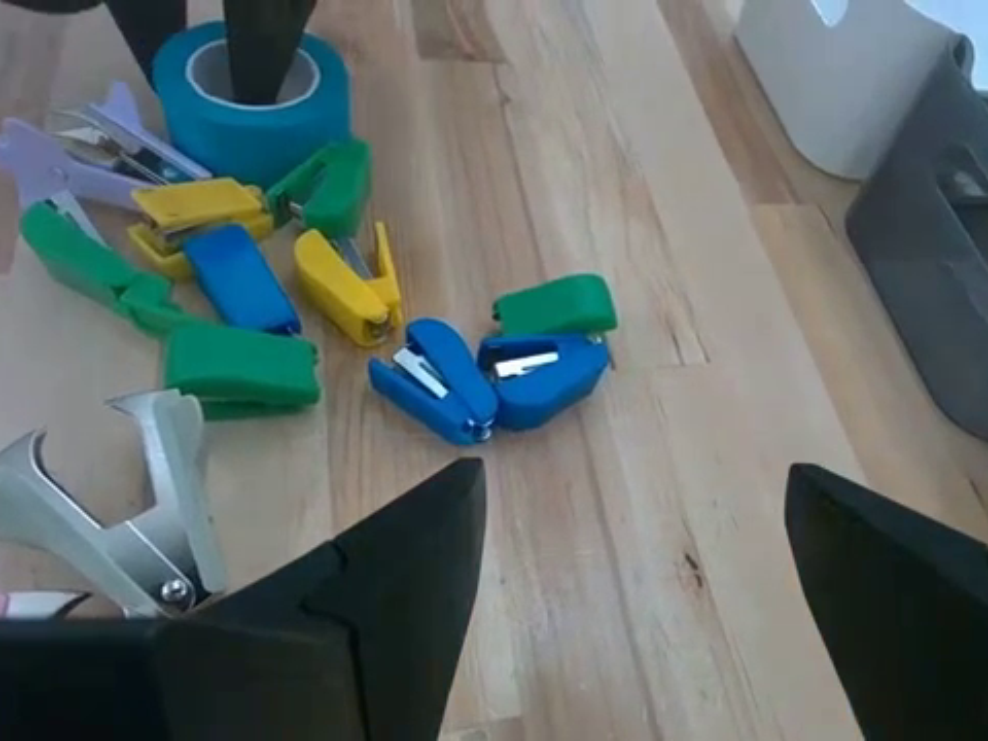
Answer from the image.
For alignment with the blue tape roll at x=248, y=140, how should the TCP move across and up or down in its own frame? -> 0.117 m to the left; 0.050 m up
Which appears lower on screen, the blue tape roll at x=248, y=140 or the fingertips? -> the fingertips
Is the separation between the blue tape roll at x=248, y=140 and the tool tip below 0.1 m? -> nope
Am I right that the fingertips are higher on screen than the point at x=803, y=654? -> yep
